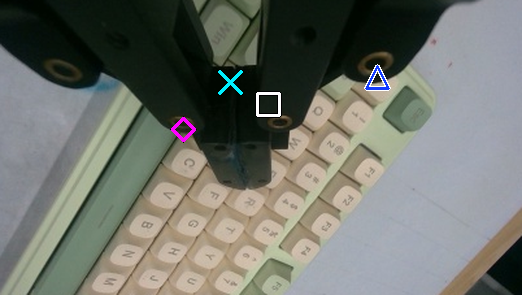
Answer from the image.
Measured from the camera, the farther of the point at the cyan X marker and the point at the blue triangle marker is the point at the cyan X marker.
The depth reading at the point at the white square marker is 72 millimetres.
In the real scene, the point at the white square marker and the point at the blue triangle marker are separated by 27 millimetres, point to point.
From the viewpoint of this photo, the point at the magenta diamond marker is 84 millimetres away.
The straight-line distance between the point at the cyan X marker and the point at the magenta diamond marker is 23 millimetres.
